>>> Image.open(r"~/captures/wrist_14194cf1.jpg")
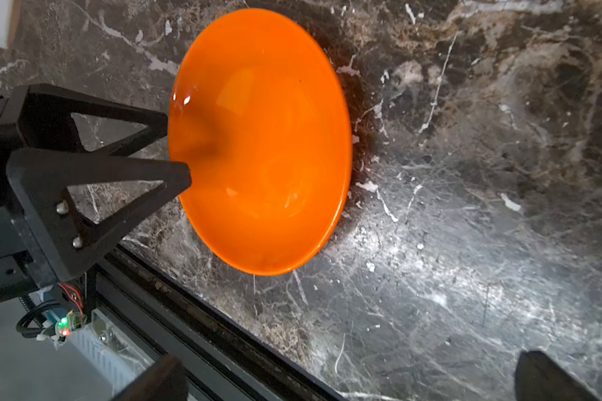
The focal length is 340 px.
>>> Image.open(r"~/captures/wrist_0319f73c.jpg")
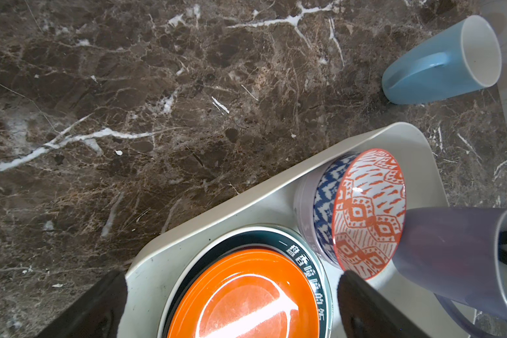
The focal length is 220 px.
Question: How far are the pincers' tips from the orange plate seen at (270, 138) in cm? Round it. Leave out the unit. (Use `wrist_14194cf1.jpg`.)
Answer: 15

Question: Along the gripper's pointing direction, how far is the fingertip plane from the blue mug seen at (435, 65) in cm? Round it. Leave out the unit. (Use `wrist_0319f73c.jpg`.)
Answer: 21

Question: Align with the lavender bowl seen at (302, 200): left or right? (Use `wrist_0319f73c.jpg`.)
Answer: right

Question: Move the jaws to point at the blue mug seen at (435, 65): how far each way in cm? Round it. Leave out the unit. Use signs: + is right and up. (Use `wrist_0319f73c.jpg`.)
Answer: (+24, +6)

